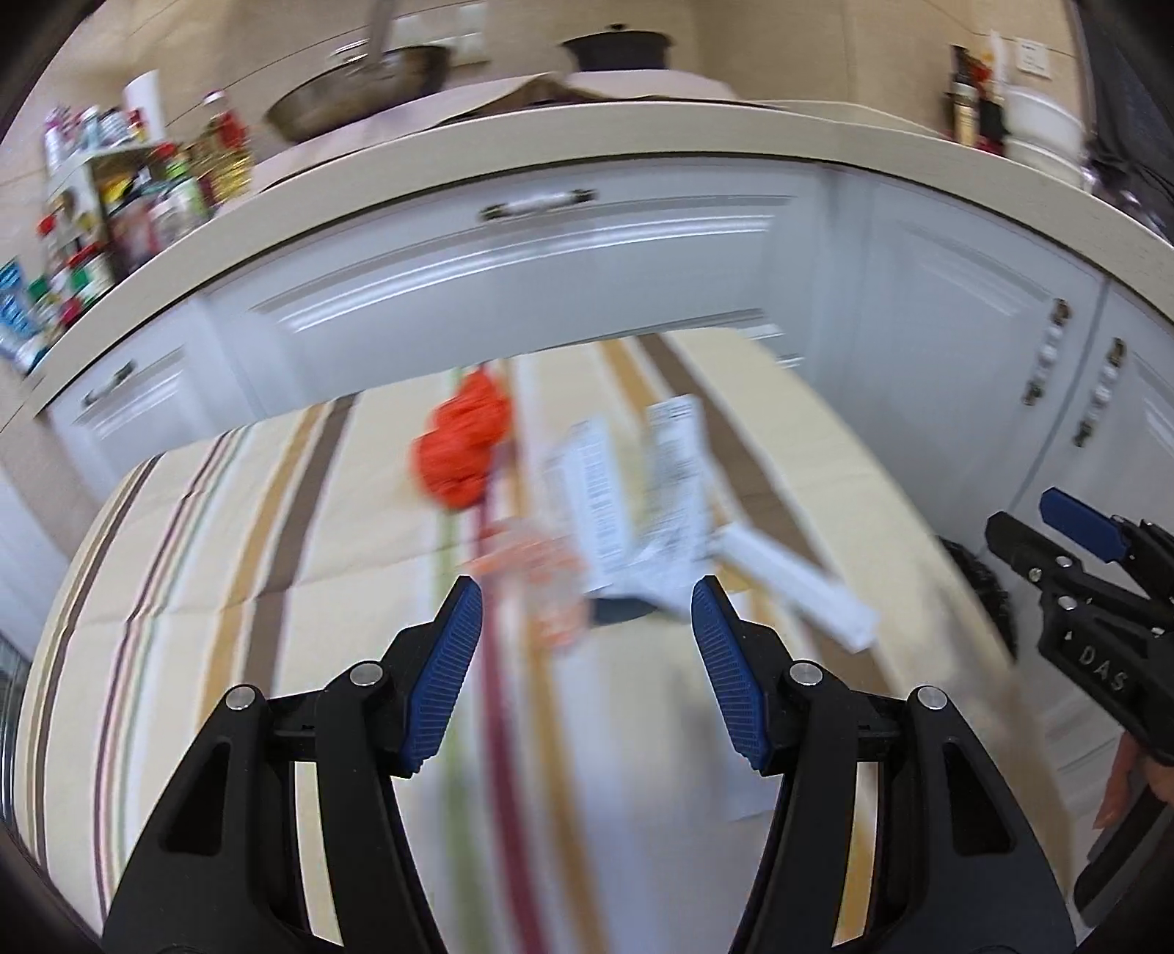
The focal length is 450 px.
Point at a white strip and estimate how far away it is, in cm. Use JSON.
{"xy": [793, 580], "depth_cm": 18.9}
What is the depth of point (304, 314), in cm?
40.8
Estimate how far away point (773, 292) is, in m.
0.566
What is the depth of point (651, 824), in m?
0.125
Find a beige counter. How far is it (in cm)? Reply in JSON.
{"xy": [588, 140], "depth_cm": 36.4}
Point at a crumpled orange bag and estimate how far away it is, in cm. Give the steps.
Location: (463, 452)
Endpoints: (428, 423), (495, 448)
Size in the image = √((495 − 428)² + (448 − 423)²) = 72 px
Actual size ≈ 4.3 cm
Distance = focal length × actual size / size in the image = 450 × 4.3 / 72 = 26.9 cm
